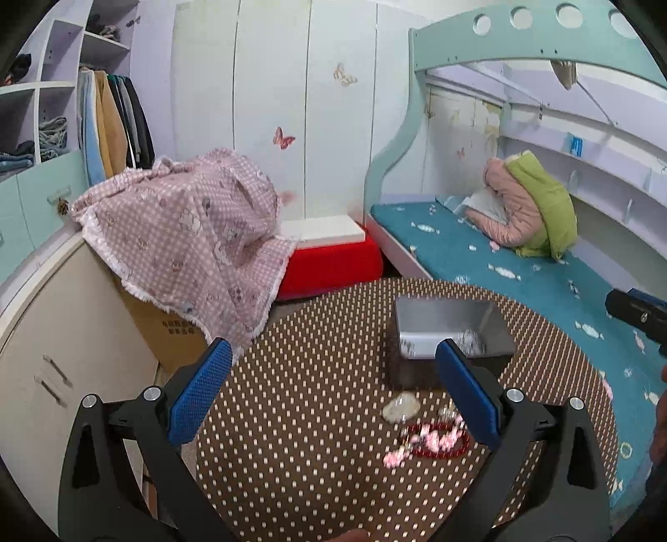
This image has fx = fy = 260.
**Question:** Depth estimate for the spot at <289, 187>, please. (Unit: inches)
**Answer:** 56.0 inches.

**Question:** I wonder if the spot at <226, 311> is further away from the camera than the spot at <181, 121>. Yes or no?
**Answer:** No.

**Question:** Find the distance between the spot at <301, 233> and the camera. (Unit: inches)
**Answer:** 53.0 inches.

